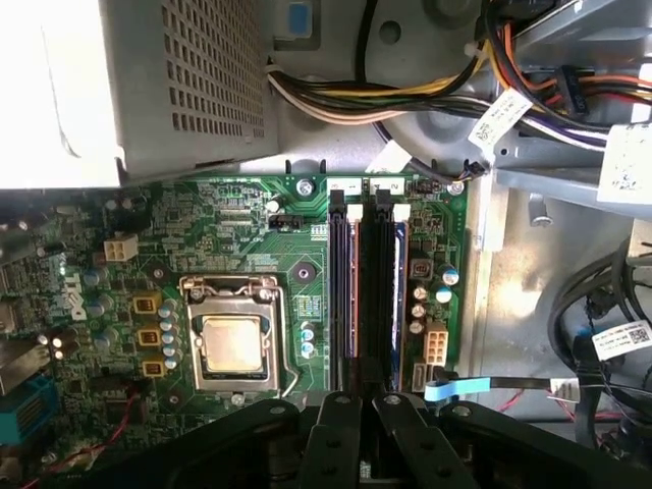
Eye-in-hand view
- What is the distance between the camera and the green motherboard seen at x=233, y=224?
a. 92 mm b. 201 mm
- b.
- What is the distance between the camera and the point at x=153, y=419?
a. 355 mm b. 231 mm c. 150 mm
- b.
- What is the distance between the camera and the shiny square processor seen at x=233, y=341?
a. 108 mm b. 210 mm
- b.
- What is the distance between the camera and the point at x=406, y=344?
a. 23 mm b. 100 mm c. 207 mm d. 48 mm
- c.
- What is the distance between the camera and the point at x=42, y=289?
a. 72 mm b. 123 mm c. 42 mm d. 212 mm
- d.
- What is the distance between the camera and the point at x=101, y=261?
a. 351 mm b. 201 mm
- b.
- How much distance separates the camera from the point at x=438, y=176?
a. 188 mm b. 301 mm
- a.
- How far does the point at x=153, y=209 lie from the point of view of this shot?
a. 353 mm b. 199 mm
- b.
